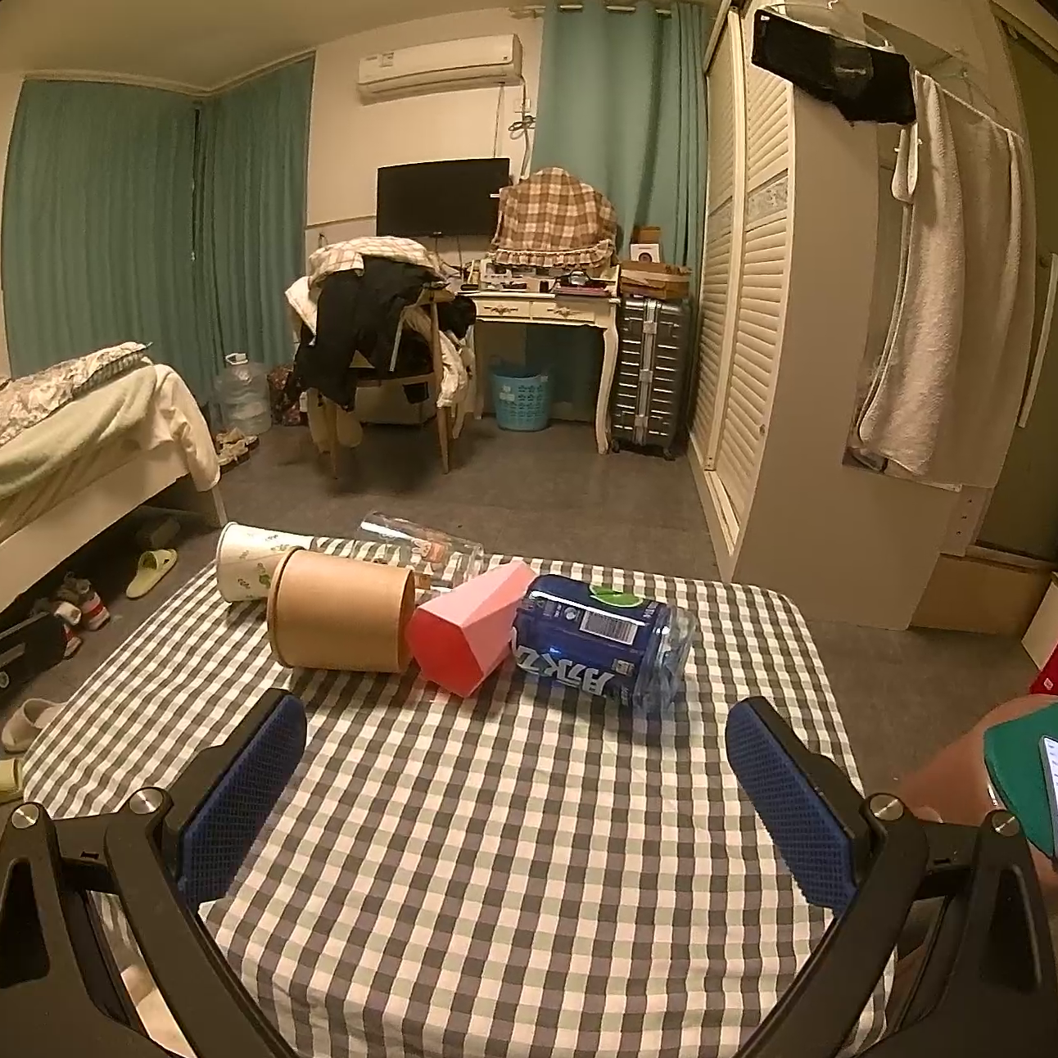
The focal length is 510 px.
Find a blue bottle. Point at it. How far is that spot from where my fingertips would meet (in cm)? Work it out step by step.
Where the fingertips would meet: at (523, 689), depth ≈ 12.9 cm
Blue bottle: at (593, 637), depth ≈ 30.2 cm
Forward = object depth − fingertip depth = 30.2 − 12.9 = 17.3 cm
Right of the fingertips ≈ 4.4 cm
Down from the fingertips ≈ 1.7 cm
Distance = √(forward² + right² + down²) = √(17.3² + 4.4² + 1.7²) = 17.9 cm
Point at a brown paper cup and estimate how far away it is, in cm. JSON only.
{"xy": [334, 612], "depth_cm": 30.5}
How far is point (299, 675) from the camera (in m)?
0.338
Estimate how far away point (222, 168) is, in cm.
223.9
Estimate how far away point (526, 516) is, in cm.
170.7
